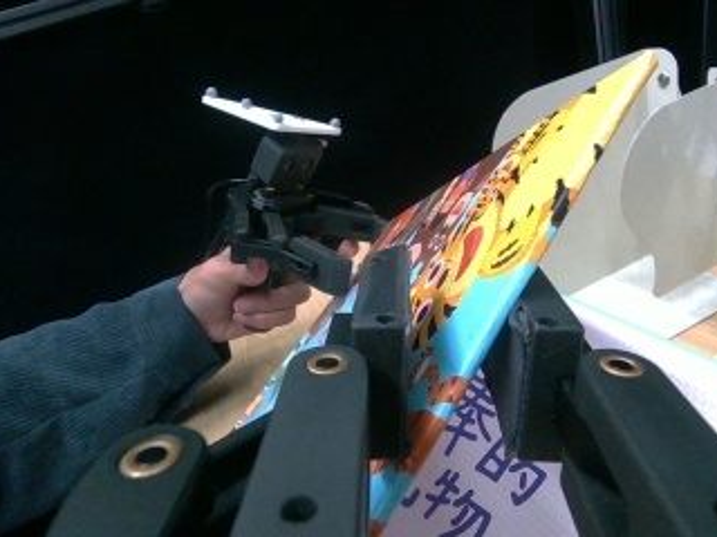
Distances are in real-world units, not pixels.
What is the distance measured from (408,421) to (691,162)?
0.295m

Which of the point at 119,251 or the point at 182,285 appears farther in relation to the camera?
the point at 119,251

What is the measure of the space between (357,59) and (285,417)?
0.871 meters

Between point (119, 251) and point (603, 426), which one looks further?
point (119, 251)

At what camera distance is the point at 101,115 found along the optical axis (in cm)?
71.6

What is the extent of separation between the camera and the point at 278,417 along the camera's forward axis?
2.45 inches

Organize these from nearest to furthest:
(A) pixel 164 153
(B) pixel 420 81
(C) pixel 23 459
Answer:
1. (C) pixel 23 459
2. (A) pixel 164 153
3. (B) pixel 420 81

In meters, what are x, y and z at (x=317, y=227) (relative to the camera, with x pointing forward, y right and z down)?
(0.352, -0.029, -0.030)

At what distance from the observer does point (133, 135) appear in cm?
74.0

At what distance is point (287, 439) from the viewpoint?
58 mm

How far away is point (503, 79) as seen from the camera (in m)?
0.989

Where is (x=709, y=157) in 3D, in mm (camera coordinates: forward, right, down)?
(286, 220, -70)

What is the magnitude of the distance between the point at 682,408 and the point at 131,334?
0.383 meters

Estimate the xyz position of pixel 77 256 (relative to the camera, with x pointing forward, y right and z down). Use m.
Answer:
(0.764, -0.419, -0.019)

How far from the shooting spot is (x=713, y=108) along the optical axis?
0.907 ft

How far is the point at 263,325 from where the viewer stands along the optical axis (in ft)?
1.224

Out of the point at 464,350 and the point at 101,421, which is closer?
the point at 464,350

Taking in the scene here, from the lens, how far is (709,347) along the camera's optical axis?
0.985 feet

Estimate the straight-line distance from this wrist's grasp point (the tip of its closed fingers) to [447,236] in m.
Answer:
0.056

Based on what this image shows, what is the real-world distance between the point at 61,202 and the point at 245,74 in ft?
1.075

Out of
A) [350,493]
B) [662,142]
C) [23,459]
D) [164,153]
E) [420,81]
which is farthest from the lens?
[420,81]

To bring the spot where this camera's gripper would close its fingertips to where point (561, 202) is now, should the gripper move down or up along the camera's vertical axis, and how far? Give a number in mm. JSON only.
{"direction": "up", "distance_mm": 18}

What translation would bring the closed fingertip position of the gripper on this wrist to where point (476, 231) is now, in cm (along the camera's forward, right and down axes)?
(1.7, 1.4, -1.6)

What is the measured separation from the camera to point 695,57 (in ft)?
3.842

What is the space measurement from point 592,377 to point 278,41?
0.821 metres

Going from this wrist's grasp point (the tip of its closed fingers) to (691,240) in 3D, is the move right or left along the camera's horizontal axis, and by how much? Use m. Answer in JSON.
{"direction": "right", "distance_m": 0.207}

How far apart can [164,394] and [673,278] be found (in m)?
0.383
